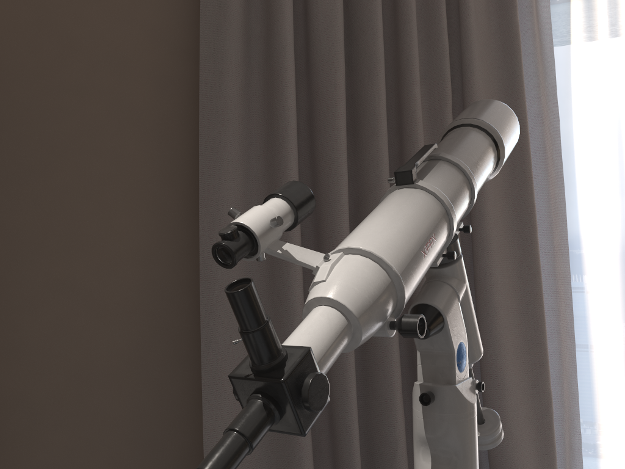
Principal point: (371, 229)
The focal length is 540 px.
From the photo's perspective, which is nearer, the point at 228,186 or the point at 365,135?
the point at 228,186

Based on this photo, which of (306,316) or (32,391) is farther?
(32,391)

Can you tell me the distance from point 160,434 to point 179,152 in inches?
26.7

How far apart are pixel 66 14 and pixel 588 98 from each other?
4.96 ft

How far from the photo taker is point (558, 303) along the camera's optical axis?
4.99 ft

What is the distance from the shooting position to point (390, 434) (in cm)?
126

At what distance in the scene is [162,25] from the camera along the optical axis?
1.35 meters

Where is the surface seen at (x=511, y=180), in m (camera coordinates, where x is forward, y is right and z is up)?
(1.49, 0.39, 0.14)

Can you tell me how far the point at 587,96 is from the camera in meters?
1.76

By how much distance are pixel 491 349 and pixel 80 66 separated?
121cm

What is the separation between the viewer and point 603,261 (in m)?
1.68

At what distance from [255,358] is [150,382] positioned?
99cm

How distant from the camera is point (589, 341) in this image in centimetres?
166

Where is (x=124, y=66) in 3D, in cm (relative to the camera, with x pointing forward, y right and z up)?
(131, -60, 40)

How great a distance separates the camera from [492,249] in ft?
4.60

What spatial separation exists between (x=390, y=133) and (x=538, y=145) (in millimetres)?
447

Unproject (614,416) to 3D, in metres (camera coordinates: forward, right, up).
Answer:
(1.64, 0.74, -0.57)

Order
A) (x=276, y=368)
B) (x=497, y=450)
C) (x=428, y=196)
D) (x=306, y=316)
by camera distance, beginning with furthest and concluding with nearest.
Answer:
(x=497, y=450)
(x=428, y=196)
(x=306, y=316)
(x=276, y=368)

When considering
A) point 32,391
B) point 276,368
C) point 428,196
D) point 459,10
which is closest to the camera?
point 276,368

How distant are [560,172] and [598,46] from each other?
48 cm

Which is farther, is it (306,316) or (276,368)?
(306,316)

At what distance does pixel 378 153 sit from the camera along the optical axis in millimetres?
1341

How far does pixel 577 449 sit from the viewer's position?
1506 millimetres
